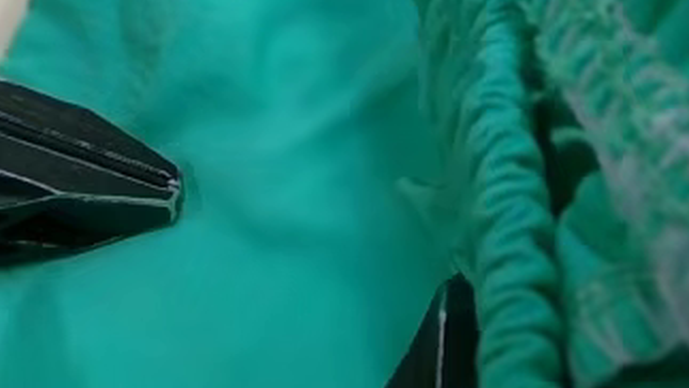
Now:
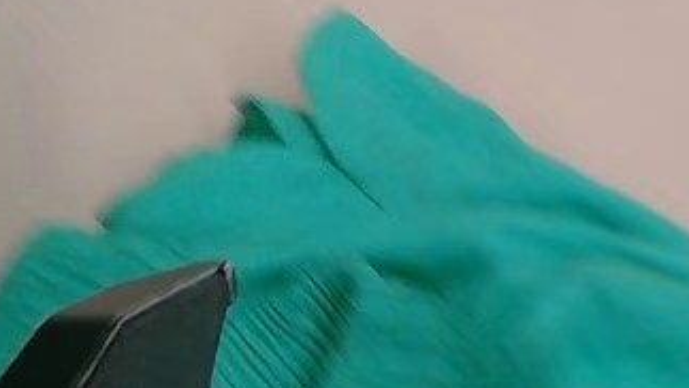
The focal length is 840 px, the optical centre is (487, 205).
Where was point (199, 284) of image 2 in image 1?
on the gripper
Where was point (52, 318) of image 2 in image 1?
on the gripper
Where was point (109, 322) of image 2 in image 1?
on the gripper
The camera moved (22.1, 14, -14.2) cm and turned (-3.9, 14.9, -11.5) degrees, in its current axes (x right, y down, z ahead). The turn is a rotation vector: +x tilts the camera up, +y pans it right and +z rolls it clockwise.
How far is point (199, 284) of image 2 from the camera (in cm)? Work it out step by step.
Same point in image 1: it moves with the camera, so can't triangulate
Depth ≈ 9.2 cm
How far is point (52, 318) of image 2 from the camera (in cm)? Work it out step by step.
Same point in image 1: it moves with the camera, so can't triangulate
Depth ≈ 7.5 cm
